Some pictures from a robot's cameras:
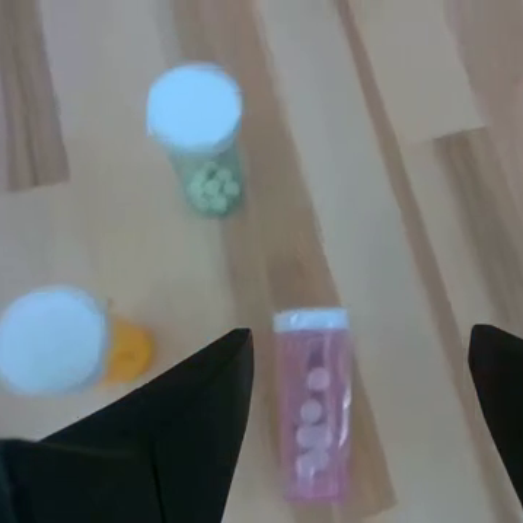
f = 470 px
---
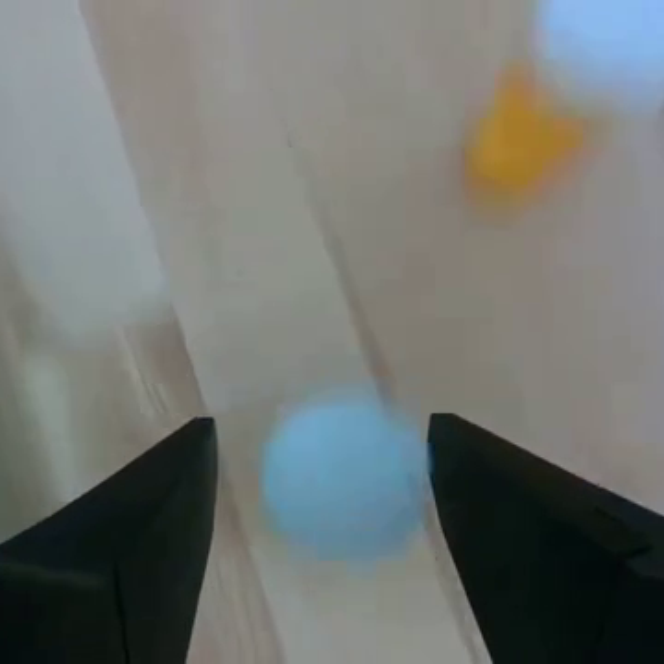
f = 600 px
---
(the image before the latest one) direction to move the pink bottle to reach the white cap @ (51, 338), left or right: left
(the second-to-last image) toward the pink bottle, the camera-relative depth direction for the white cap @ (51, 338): farther
